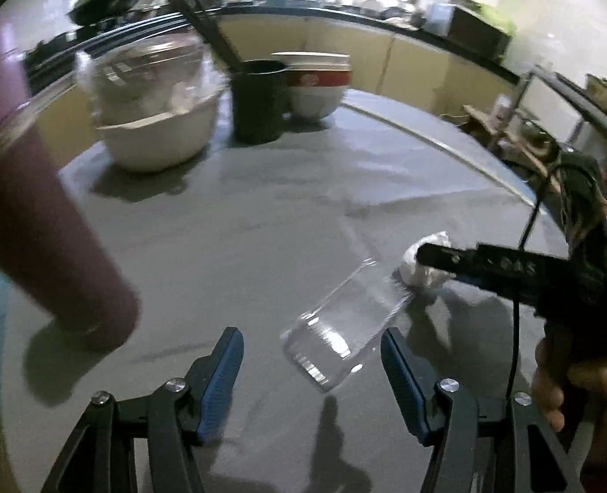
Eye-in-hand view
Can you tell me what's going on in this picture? Robot grippers are working over a grey-covered table, with a clear plastic piece and a crumpled white item in front of them and bowls and a dark cup further back.
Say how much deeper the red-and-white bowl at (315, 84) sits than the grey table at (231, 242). Close to 0.078 metres.
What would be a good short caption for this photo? A gripper reaches over a grey table with clear plastic and tableware.
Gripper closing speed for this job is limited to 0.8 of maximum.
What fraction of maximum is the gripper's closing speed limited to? 0.8 of maximum
